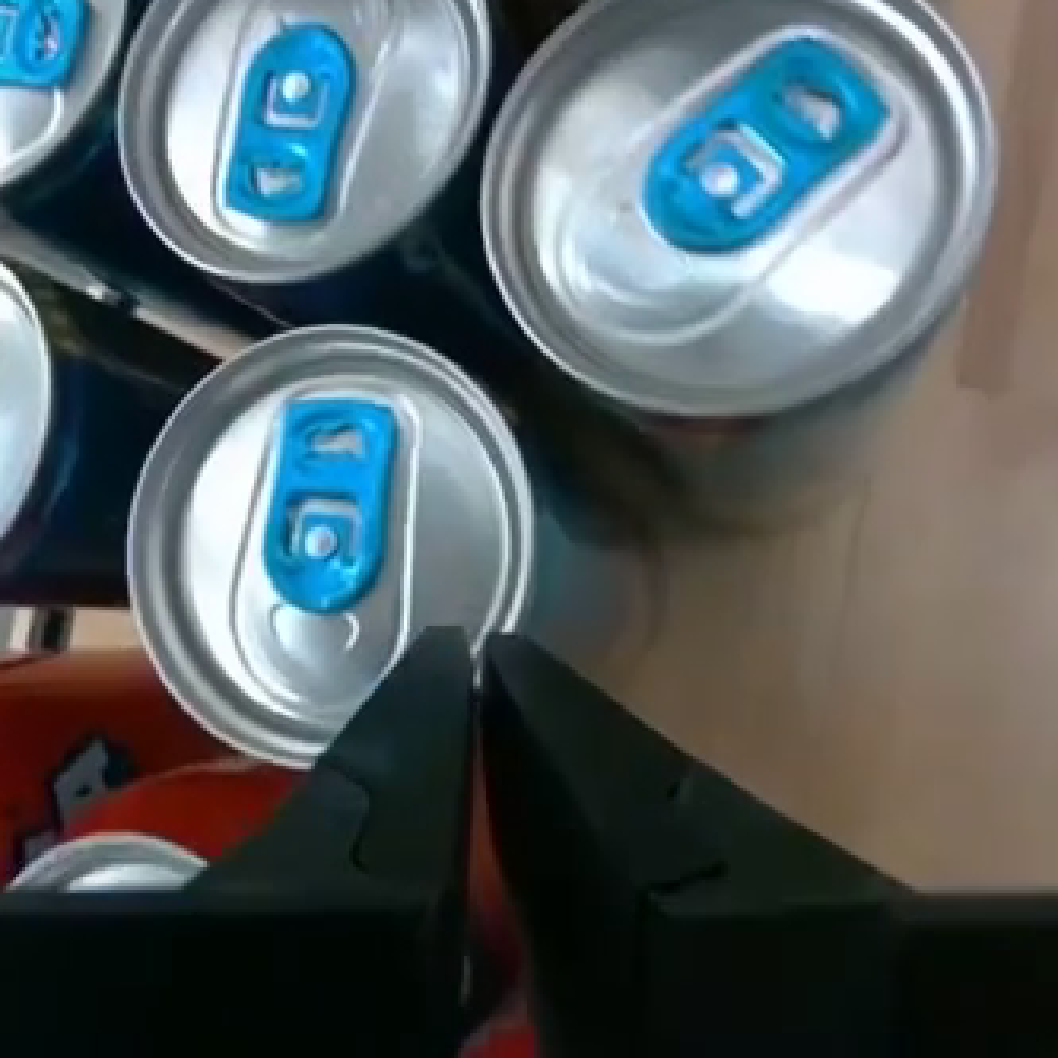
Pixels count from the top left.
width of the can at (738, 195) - 0.05 m
